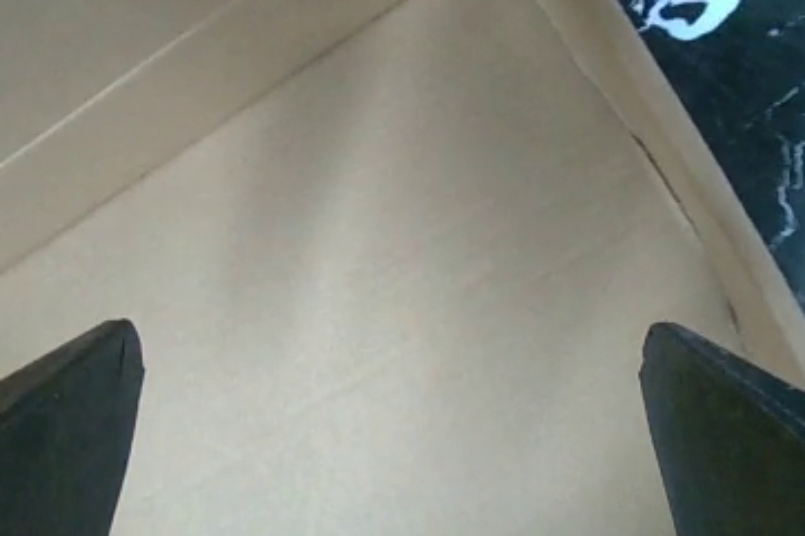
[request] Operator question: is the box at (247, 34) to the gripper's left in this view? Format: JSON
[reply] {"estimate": true}
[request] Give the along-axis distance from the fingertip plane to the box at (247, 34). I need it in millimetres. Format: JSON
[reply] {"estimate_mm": 82}
